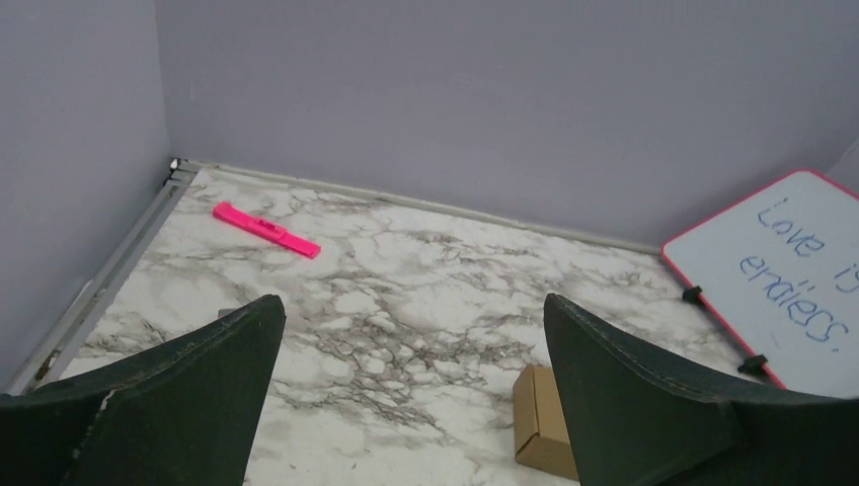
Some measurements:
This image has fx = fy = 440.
**Looking at this frame, should the TCP go left to align with the box at (544,453)? True or false?**
false

**How far must the end effector move forward until its tips are level with the box at (544,453)? In centimetres, please.**
4 cm or so.

